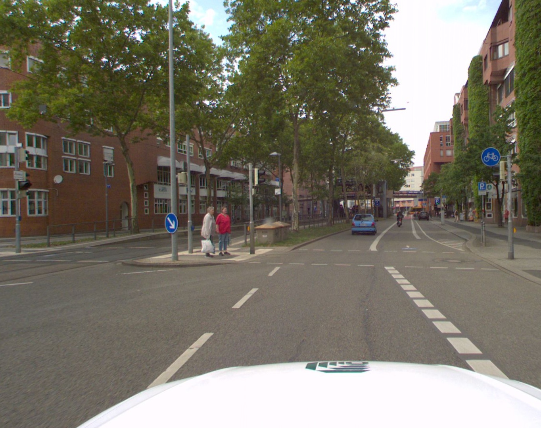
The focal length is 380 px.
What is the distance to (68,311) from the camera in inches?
265

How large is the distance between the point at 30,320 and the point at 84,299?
1351 mm

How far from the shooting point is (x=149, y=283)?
909 cm

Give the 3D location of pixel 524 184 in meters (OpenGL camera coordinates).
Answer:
(17.50, 2.00, -23.93)

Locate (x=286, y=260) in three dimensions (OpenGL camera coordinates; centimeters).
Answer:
(62, -147, -1233)

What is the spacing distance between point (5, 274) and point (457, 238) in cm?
1956

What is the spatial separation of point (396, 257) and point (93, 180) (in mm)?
38806

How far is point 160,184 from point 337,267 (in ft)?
153

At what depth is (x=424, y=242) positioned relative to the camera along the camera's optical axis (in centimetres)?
1821

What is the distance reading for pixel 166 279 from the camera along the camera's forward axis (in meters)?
9.41

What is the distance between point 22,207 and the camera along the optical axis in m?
37.2

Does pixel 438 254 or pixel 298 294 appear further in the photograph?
pixel 438 254

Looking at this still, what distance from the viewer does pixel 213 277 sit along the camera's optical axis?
9.54 meters

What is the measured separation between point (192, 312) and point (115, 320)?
41.3 inches

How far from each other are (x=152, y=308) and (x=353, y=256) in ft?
26.1

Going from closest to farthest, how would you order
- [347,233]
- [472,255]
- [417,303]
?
[417,303] < [472,255] < [347,233]

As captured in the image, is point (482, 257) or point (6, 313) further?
point (482, 257)

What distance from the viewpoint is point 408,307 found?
5959 millimetres

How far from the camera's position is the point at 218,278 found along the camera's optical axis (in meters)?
9.43

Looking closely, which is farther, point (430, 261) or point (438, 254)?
point (438, 254)

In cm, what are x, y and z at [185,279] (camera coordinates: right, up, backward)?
(-187, -149, -929)

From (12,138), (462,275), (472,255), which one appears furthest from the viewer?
(12,138)

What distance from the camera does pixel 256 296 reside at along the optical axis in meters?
7.19
